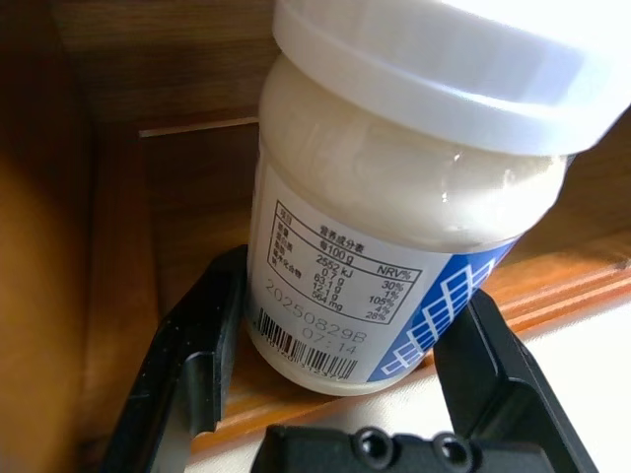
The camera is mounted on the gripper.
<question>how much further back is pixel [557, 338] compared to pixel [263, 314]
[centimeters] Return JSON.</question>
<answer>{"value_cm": 5}</answer>
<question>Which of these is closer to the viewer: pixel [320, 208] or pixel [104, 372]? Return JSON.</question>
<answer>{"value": "pixel [320, 208]"}</answer>
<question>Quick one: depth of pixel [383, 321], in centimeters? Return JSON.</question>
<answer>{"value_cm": 7}</answer>
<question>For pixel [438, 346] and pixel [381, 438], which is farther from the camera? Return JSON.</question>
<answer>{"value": "pixel [438, 346]"}</answer>
